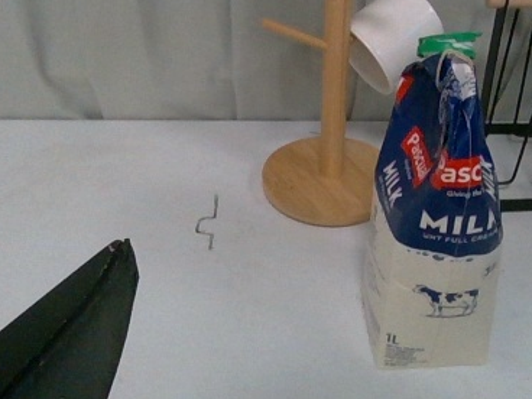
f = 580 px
From where this photo was taken, how far away is the milk near (438, 219) in centimetres?
Answer:
about 29.5 centimetres
